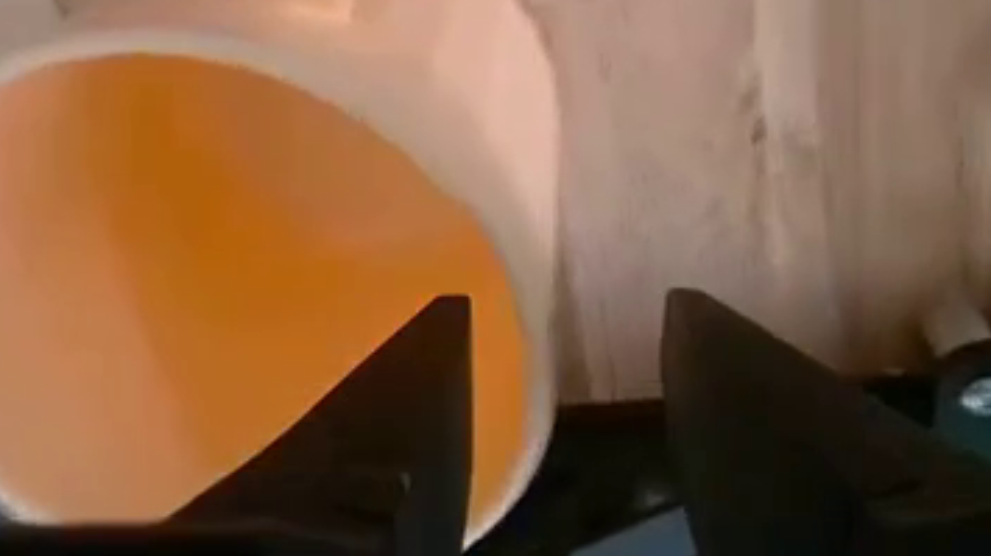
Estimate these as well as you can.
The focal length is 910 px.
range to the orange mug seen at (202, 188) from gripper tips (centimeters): 10
